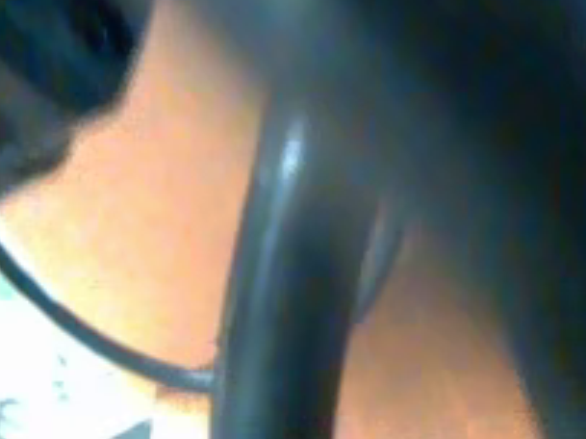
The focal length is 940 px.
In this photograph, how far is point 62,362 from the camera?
260.3 centimetres

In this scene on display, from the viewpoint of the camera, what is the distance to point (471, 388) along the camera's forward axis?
75.9 cm

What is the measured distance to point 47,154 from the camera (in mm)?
99

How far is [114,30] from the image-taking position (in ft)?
0.313
